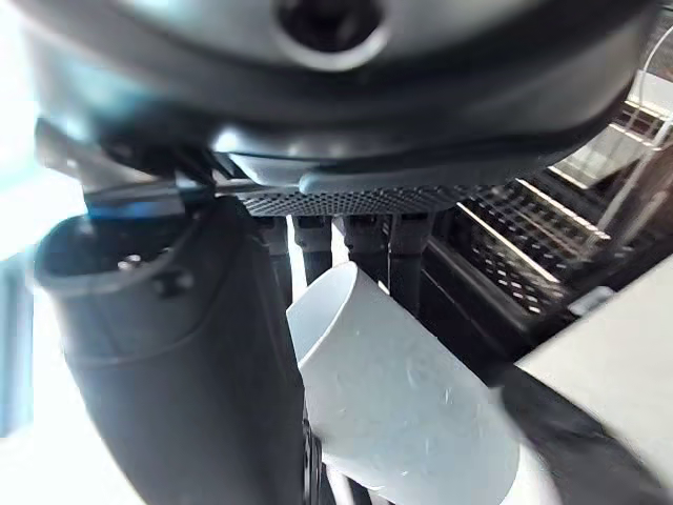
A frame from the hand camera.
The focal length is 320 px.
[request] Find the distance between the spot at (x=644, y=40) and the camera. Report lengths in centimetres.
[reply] 4.7
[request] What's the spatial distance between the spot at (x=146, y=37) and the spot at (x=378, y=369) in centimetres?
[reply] 9.9
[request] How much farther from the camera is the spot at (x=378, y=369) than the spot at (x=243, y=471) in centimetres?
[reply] 4.3
